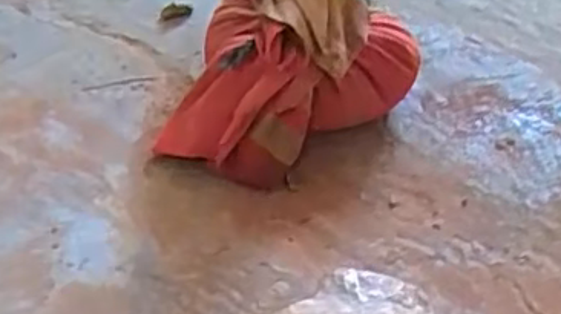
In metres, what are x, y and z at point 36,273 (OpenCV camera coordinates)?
(-0.173, 0.082, 0.592)

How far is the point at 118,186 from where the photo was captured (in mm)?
662

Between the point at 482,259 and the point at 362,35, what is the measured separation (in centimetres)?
18.3

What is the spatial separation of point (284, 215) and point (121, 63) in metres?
0.235

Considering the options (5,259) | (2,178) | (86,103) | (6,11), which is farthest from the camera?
(6,11)

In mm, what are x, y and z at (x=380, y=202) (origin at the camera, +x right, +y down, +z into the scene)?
(76, 35, 652)

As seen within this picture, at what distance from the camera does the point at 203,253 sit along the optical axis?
610mm

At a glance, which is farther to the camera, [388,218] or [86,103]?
[86,103]

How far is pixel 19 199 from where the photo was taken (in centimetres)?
64.1

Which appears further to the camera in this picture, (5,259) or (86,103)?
(86,103)

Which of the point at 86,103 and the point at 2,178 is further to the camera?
the point at 86,103

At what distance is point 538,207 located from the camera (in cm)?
64.8

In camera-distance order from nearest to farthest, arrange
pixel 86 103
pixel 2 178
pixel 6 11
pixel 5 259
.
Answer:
pixel 5 259 → pixel 2 178 → pixel 86 103 → pixel 6 11

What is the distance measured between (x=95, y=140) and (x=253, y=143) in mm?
144

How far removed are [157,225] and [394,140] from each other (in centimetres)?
20.8

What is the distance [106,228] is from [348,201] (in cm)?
18.4

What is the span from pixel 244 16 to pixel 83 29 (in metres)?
0.195

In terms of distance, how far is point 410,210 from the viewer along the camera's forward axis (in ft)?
2.119

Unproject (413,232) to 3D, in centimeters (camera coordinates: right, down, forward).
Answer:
(9.8, 5.6, 63.2)

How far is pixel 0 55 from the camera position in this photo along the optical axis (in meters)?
0.771

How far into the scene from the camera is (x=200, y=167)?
0.671 m

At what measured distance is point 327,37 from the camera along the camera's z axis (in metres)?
0.617

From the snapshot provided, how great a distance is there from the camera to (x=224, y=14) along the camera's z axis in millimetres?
717
